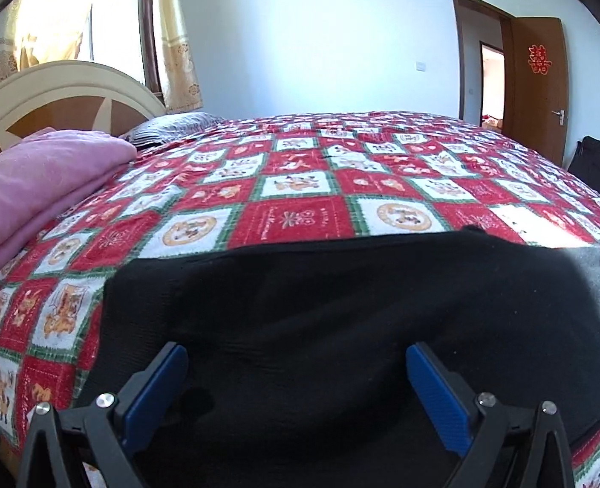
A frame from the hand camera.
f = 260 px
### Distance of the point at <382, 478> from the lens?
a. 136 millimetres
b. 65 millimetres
b.

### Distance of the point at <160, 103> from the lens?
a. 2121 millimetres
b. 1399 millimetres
b.

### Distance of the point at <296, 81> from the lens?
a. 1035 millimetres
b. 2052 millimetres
b.

